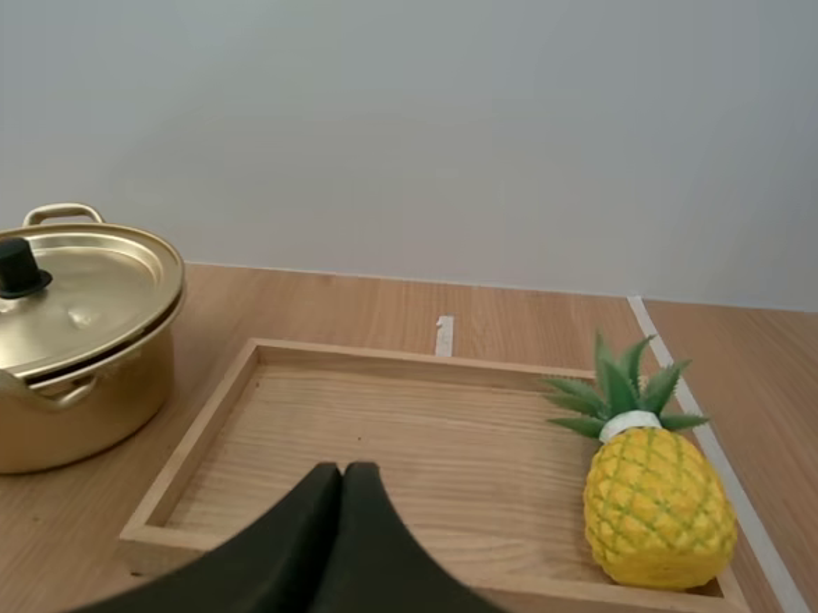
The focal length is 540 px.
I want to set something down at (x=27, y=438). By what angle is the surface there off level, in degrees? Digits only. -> 75
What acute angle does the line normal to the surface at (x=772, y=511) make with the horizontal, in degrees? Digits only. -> 90
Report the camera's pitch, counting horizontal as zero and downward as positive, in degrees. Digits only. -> 30
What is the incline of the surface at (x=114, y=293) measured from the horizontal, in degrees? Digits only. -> 10
